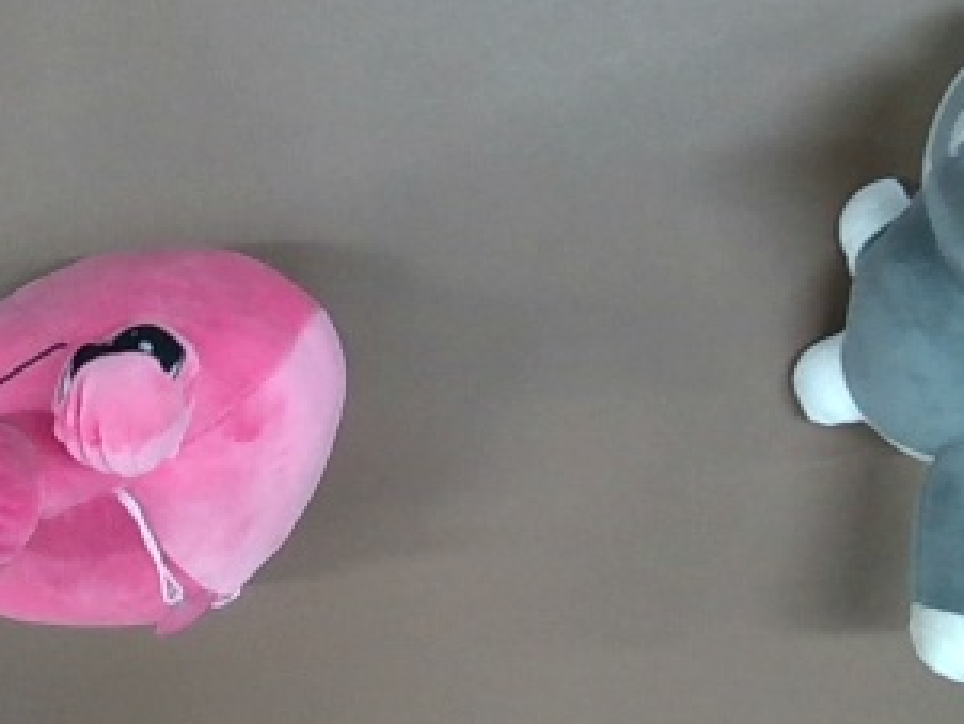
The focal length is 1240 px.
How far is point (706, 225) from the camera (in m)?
0.551
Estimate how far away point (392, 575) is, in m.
0.588
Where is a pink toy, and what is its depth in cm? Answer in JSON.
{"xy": [116, 440], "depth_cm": 38.0}
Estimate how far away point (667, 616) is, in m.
0.589
